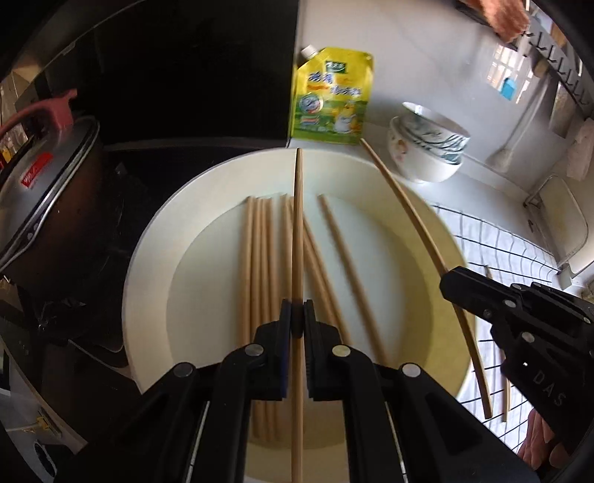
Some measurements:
Query: So how far away from us is the spot at pixel (454, 215) in this picture (cm)?
Result: I'd say 28.4 cm.
Query: Based on this photo, what's the distance between the spot at pixel (260, 124) and the spot at pixel (108, 251) (cm)?
Result: Just about 27.7 cm.
Query: distance from the spot at pixel (414, 247) to the spot at pixel (257, 223) (cm)?
Result: Around 17.2 cm, point to point.
Query: How much farther into the scene does the spot at pixel (260, 124) lie than the spot at pixel (211, 187) (cm)?
Result: Around 11.2 cm deeper.
Query: I want to know how far the spot at pixel (257, 223) is from the camera. (Unit: cm)
Result: Looks like 22.8 cm.
